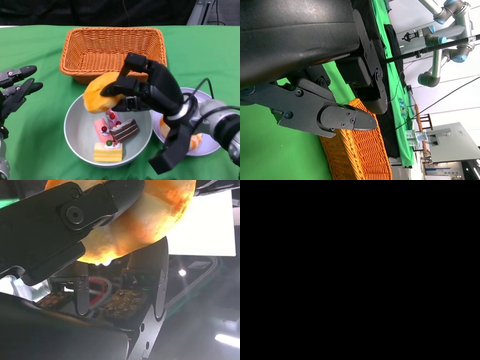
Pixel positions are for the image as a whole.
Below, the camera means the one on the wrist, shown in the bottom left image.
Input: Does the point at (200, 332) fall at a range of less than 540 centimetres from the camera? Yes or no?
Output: Yes
